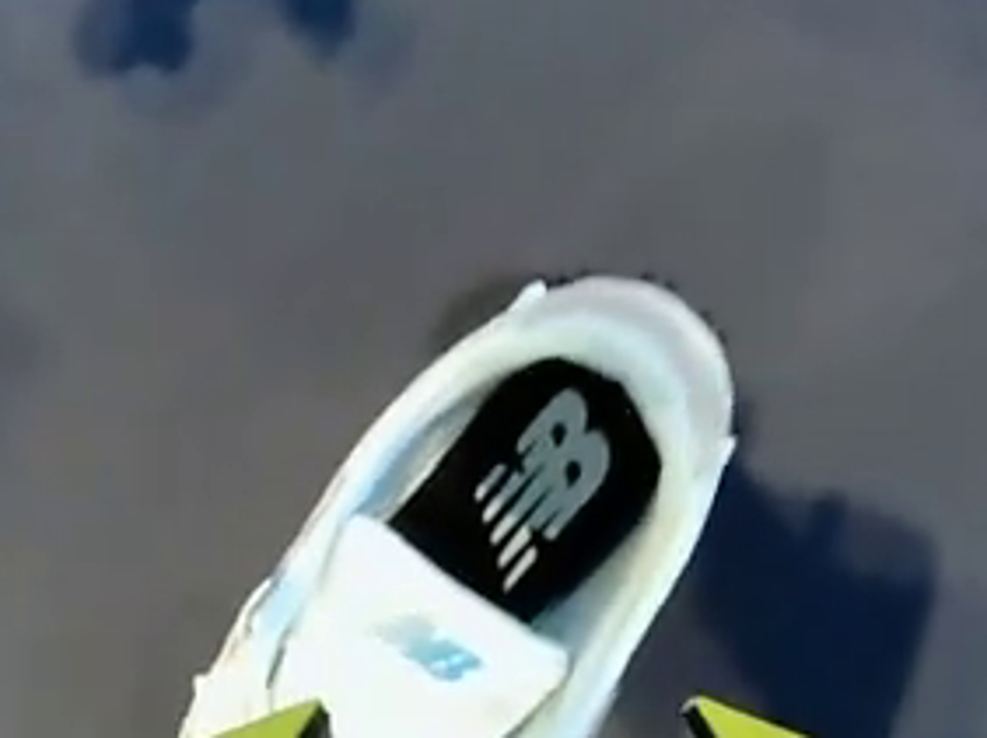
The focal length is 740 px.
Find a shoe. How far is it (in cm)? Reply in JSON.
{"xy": [505, 627], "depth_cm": 17.8}
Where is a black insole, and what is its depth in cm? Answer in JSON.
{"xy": [544, 480], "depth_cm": 22.7}
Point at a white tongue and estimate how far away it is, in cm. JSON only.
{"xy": [421, 669], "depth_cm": 17.5}
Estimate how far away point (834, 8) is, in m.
0.260
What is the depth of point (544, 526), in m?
0.226
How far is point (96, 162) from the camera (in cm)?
28.8
